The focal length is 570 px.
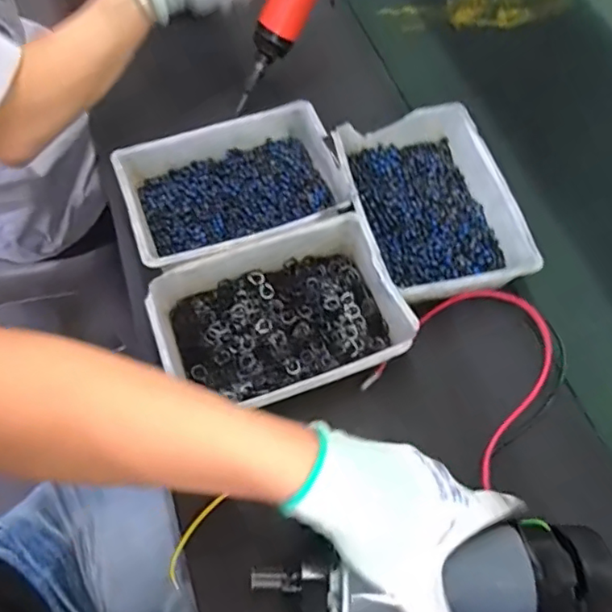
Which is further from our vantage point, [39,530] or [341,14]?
[341,14]

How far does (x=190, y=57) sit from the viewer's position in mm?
717

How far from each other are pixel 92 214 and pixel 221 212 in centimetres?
32.3

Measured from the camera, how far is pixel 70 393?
0.299 m

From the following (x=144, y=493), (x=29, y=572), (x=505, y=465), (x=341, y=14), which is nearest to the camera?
(x=505, y=465)

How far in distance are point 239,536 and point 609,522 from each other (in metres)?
0.274

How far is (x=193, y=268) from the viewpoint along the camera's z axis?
0.490 metres

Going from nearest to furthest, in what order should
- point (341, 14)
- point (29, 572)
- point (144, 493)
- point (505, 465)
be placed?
point (505, 465) → point (29, 572) → point (144, 493) → point (341, 14)

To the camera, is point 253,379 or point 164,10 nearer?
point 253,379

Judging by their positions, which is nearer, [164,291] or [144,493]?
[164,291]

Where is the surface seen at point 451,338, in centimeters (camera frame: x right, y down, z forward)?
(13.2, 2.9, 52.1)

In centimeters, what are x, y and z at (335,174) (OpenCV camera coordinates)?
(2.8, -12.7, 55.3)

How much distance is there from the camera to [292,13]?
22.92 inches

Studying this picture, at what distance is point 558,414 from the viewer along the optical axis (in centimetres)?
48.4

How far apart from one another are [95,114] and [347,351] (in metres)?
0.458

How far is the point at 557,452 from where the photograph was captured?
1.520 feet

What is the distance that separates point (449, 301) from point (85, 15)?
1.382 ft

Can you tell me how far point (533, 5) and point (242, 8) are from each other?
43.1 cm

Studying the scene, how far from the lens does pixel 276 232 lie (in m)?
0.507

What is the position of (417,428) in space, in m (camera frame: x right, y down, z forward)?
(0.097, 0.107, 0.499)

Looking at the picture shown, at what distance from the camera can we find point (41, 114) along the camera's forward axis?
522mm

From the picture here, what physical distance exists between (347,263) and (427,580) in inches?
11.31

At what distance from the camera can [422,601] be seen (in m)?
0.329
